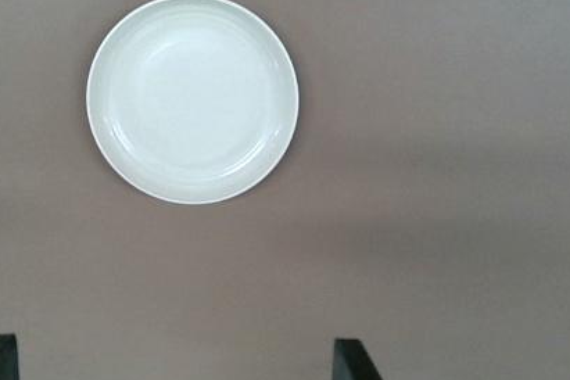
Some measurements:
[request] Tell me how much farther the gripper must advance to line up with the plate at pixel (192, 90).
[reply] ~36.8 centimetres.
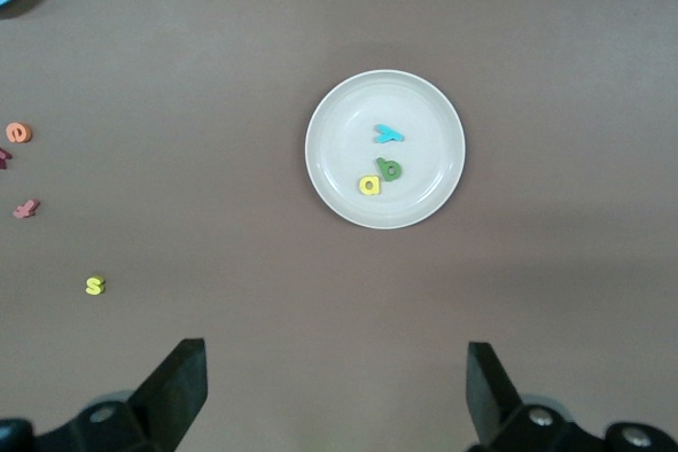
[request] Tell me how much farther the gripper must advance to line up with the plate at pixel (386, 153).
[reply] ~41.8 centimetres.
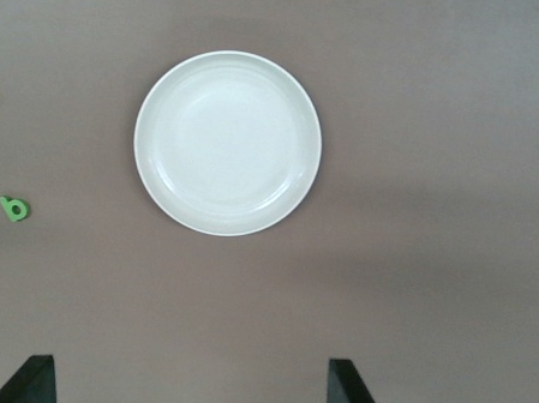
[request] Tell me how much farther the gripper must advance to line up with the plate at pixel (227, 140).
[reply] ~36.1 centimetres.
